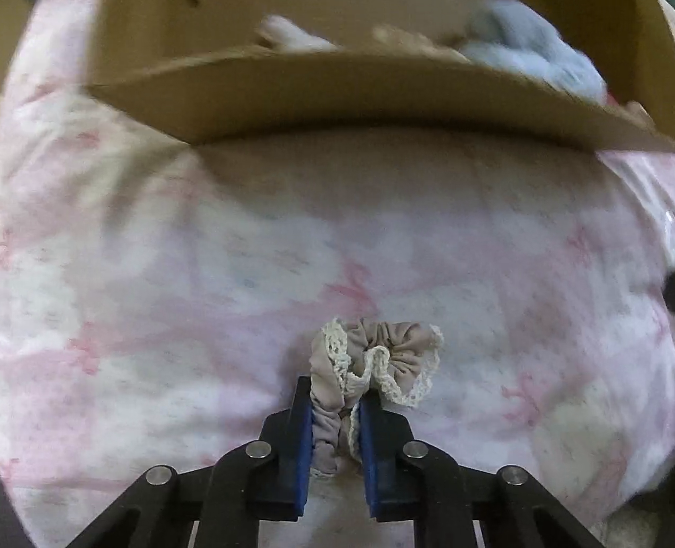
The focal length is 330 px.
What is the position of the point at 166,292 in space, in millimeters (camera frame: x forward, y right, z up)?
(125, -72, -7)

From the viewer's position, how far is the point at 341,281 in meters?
0.134

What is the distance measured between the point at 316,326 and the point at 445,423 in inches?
2.69

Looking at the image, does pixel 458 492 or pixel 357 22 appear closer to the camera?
pixel 458 492

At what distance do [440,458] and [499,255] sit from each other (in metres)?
0.108

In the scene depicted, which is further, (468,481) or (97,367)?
(97,367)

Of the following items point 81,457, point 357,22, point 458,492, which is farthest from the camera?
point 357,22

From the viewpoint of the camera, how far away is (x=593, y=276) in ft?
0.496

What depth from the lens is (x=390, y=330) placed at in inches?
4.89

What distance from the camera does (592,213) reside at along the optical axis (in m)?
0.154

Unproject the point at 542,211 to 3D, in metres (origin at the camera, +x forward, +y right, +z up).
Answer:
(0.151, 0.110, 0.036)

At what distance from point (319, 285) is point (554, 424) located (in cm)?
13.2

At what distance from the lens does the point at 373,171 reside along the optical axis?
5.65 inches

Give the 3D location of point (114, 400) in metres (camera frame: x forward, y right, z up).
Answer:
(0.115, -0.101, -0.055)

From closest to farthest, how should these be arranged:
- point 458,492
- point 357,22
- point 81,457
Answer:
point 458,492
point 81,457
point 357,22

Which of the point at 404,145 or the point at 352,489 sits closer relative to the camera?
the point at 352,489

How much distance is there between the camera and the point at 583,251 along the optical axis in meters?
0.152

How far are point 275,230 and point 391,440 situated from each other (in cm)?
9.2

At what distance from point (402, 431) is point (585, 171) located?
0.628 feet

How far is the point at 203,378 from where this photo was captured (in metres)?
0.122

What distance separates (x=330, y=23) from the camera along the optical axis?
0.476ft

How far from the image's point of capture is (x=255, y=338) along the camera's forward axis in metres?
0.127

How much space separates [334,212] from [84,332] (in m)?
0.131
